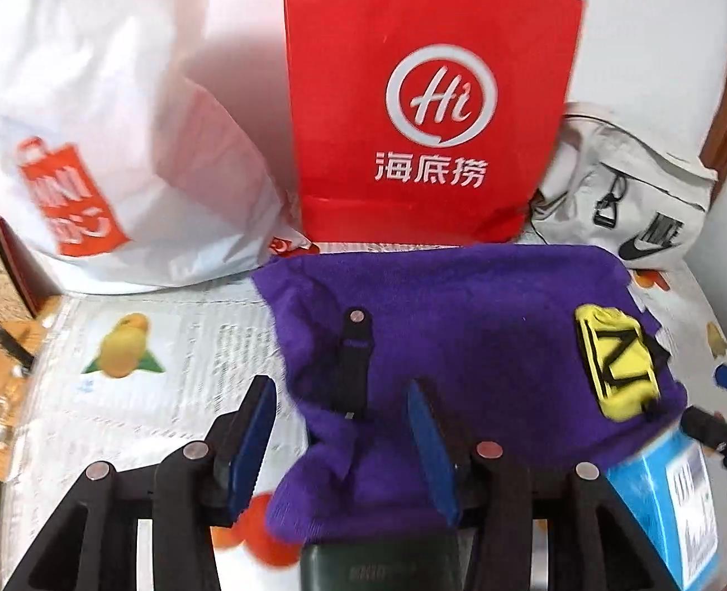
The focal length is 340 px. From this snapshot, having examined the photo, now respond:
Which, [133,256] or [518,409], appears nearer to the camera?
[133,256]

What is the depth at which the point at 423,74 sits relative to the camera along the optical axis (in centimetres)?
20.7

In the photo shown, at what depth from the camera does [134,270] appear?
0.232 meters

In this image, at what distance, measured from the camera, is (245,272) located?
307 millimetres

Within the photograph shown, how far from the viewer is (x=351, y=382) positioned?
0.785ft

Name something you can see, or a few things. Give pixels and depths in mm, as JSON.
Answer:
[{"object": "red paper bag", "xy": [432, 94], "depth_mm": 219}, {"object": "dark green booklet", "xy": [380, 580], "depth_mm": 119}, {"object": "fruit-print table cover", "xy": [152, 412], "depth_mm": 215}, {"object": "white plastic shopping bag", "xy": [113, 132], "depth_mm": 139}, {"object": "purple towel", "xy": [465, 345], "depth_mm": 271}]

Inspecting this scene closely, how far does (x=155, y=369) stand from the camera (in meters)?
0.236

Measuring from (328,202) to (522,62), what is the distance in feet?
0.683

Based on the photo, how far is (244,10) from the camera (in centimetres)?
23.2

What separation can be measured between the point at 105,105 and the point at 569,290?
0.416 metres

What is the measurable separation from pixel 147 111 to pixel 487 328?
0.973 ft

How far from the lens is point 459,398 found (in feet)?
0.792

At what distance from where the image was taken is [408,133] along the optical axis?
0.246m

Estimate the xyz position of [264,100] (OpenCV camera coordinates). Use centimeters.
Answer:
(-9.4, -19.1, 28.6)

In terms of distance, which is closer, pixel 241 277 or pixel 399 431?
pixel 399 431

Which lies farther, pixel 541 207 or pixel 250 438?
pixel 541 207

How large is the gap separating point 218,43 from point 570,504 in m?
0.400

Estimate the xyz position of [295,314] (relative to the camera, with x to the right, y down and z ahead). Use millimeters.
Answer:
(-47, 13, 237)
